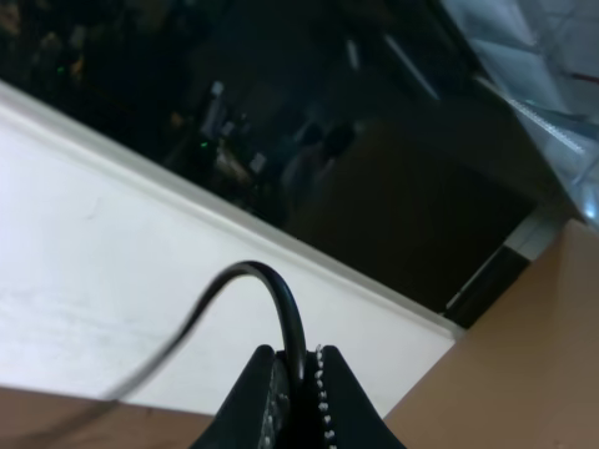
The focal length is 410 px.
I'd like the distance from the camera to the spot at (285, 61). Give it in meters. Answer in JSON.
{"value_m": 0.641}
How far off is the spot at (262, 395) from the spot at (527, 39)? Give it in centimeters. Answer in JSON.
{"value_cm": 290.1}
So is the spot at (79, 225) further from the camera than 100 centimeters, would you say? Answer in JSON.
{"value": false}
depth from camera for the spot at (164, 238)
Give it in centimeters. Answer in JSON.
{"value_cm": 56.1}
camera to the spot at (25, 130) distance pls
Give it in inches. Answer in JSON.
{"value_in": 17.0}
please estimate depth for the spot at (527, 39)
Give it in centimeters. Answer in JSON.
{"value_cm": 237.5}
